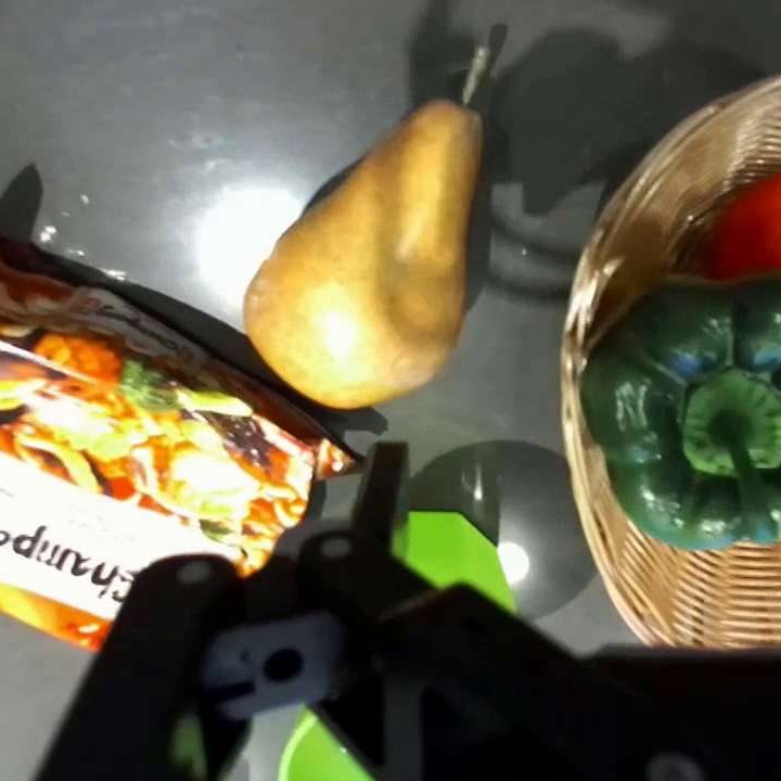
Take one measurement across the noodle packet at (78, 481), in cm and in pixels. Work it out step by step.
Actual size ≈ 13.8 cm
Edge pixels: (16, 618), (164, 296)
Apparent size = √((164 − 16)² + (618 − 296)²) = 354 px
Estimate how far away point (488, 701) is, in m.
0.080
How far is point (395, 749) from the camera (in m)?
0.099
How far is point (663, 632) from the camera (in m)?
0.296
